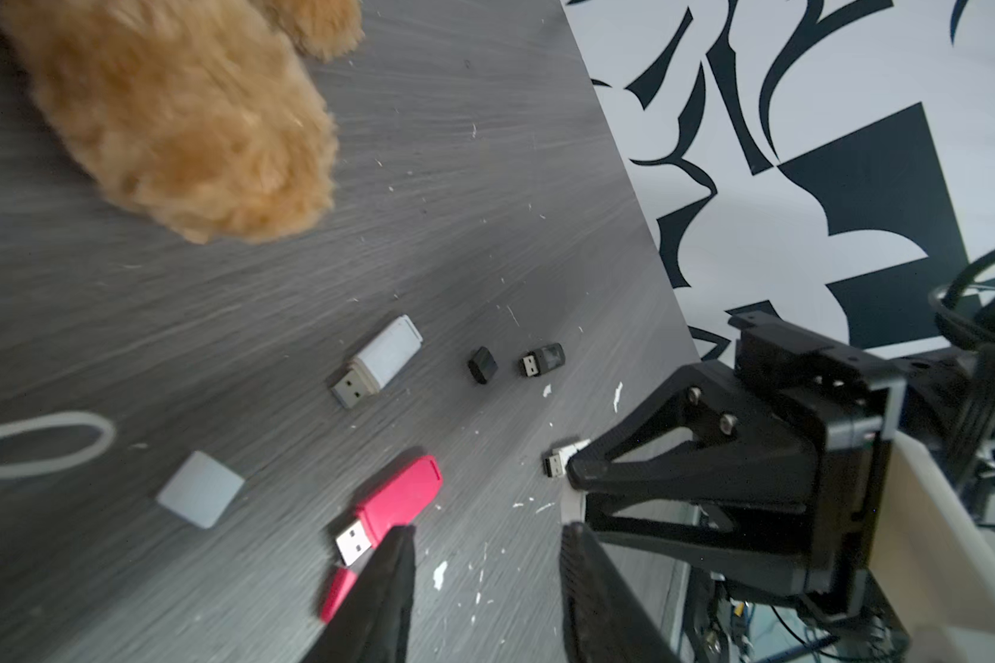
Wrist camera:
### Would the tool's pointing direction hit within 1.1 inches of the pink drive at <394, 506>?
No

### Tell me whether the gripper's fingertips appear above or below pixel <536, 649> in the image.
Above

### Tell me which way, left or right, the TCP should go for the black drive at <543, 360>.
Right

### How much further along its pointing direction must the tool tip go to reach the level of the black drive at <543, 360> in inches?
7.1 inches

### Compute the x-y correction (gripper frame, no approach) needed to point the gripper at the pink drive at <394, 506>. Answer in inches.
1.5 inches left and 2.2 inches down

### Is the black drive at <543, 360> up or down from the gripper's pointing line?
Down

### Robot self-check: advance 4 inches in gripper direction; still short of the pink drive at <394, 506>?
No

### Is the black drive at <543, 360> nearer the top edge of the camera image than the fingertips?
Yes

